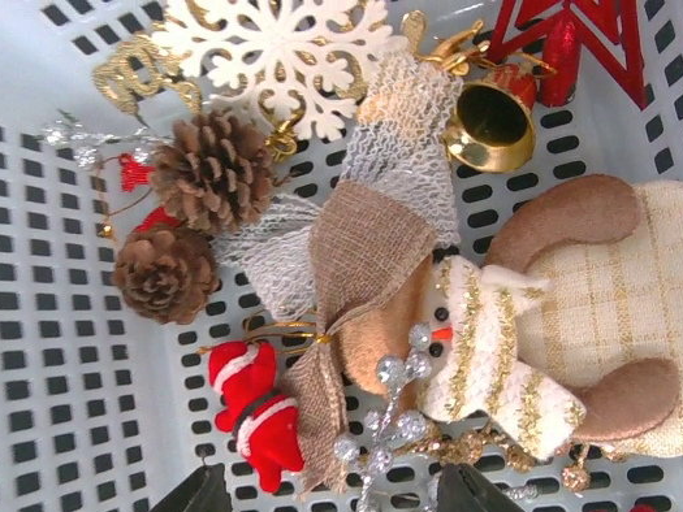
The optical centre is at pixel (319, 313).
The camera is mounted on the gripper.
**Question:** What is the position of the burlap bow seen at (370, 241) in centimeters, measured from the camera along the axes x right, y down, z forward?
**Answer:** (1.6, -2.4, 16.8)

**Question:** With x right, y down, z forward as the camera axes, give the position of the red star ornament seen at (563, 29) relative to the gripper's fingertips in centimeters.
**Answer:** (7.2, -12.0, 5.8)

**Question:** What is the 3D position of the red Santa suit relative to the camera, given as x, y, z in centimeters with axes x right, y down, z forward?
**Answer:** (-2.1, 3.6, 17.8)

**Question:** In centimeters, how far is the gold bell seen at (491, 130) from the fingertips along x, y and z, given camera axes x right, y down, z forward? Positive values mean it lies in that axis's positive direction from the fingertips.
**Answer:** (5.5, -9.5, 7.5)

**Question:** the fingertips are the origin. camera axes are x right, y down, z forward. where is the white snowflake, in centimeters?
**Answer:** (-1.9, -12.5, 8.3)

